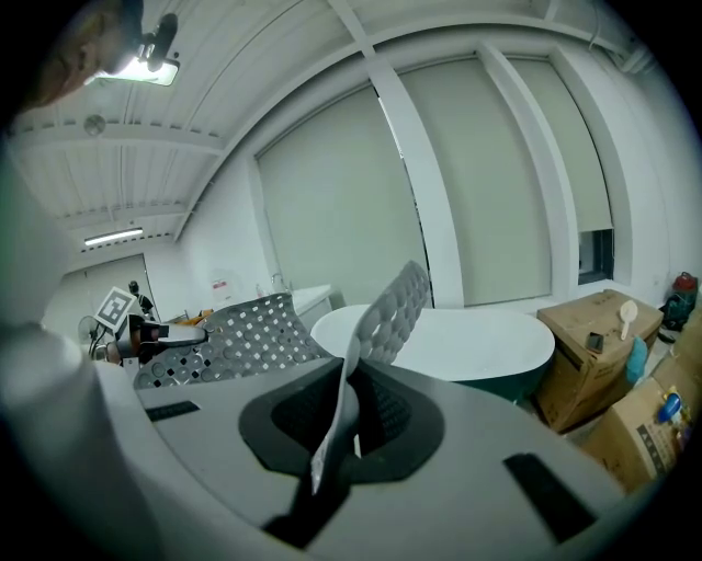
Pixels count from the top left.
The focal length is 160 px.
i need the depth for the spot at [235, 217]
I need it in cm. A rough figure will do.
179 cm.
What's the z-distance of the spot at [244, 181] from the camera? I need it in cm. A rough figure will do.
160 cm.
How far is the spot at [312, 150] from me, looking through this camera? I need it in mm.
1336 mm.
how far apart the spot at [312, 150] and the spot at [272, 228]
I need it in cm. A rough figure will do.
94 cm.
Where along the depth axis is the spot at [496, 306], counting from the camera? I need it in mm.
1015 mm.
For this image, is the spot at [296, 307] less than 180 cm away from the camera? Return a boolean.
True
